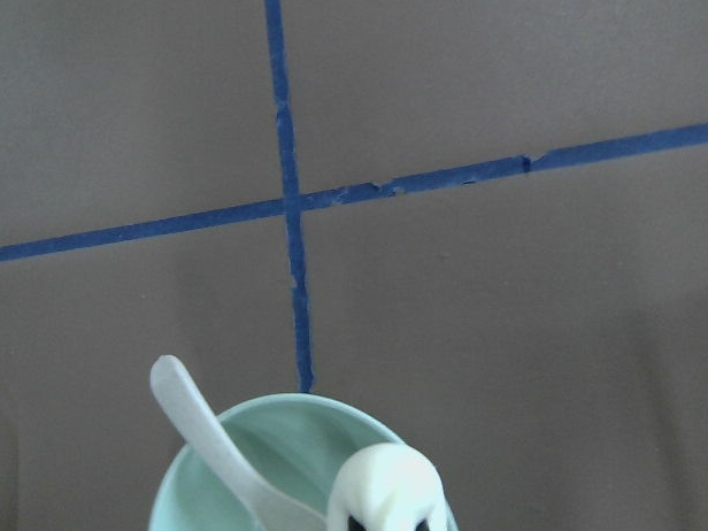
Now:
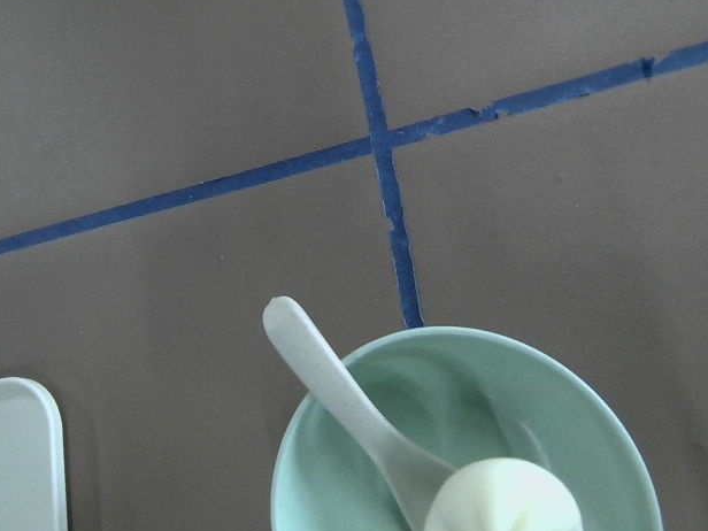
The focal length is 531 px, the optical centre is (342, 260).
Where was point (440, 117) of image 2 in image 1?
[345, 188]
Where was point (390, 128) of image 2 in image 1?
[301, 192]
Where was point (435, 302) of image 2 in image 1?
[325, 358]
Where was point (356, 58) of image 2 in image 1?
[278, 123]
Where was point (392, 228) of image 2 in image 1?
[295, 285]
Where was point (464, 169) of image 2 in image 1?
[362, 239]
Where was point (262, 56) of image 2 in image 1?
[195, 111]
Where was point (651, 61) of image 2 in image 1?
[530, 158]
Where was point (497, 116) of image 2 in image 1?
[394, 193]
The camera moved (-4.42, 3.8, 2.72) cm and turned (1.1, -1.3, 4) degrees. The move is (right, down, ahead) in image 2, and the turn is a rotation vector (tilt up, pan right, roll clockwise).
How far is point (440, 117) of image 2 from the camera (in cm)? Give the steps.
Match in image 1: (345, 188)
Lens distortion: small
With the camera's turn undone = (345, 188) rotated by (-1.1, 1.3, -4) degrees = (352, 198)
Parallax in x = 352 − 440 = -88 px
Pixels from centre = 352 − 342 = 10 px
Depth = (focal length × move right − pixels from centre × move ahead) ÷ parallax = (531 × (-4.42) − 10 × 2.72) ÷ (-88) = (-2347.02 − 27.2) ÷ (-88) = -2374.22 ÷ (-88) = 27.0 cm
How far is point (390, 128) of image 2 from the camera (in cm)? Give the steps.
Match in image 1: (301, 192)
Lens distortion: small
With the camera's turn undone = (301, 192) rotated by (-1.1, 1.3, -4) degrees = (309, 205)
Parallax in x = 309 − 390 = -81 px
Pixels from centre = 309 − 342 = -33 px
Depth = (focal length × move right − pixels from centre × move ahead) ÷ parallax = (531 × (-4.42) − (-33) × 2.72) ÷ (-81) = (-2347.02 − (-89.76)) ÷ (-81) = -2257.26 ÷ (-81) = 27.9 cm
